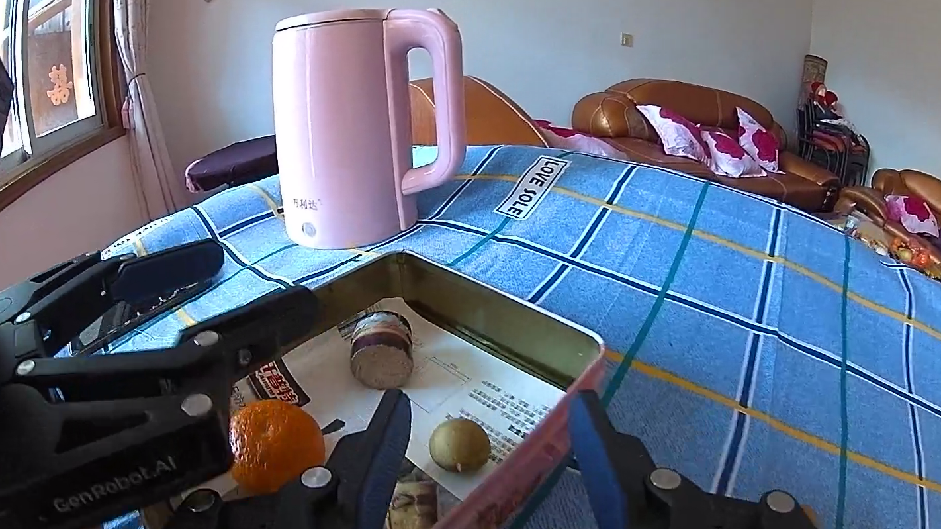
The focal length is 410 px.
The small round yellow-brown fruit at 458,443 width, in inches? around 1.0 in
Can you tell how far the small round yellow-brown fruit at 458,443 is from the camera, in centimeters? around 16.2 cm
